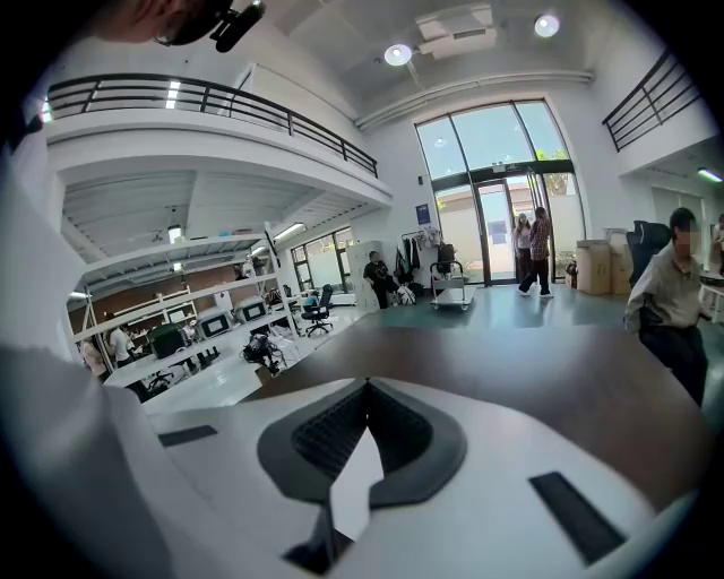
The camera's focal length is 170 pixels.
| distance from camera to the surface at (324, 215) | 15 feet |
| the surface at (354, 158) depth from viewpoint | 12 feet |
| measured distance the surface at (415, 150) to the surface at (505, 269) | 12 feet |
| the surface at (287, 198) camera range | 10 feet |
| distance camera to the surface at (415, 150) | 12 feet |
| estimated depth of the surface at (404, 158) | 12 feet |
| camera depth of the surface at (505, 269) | 12 feet |
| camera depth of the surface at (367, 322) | 11 feet |
